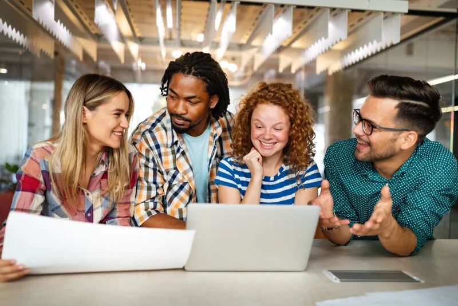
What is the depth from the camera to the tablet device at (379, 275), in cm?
132.2
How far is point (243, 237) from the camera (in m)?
1.245
